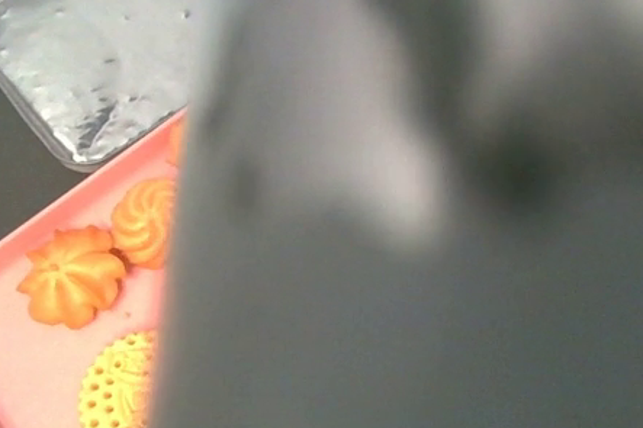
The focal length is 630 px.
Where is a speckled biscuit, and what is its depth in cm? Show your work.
Pixel: (113, 399)
Opposite edges: (80, 391), (149, 398)
Span in the image = √((149 - 80)² + (398 - 391)²) = 69 px
Real span ≈ 2.6 cm
Distance from the camera = focal length · real span / span in the image = 630 · 2.6 / 69 = 23.7 cm
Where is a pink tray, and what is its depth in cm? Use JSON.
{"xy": [10, 363], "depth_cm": 24.6}
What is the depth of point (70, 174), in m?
0.295
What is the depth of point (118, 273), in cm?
25.9
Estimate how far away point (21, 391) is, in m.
0.240
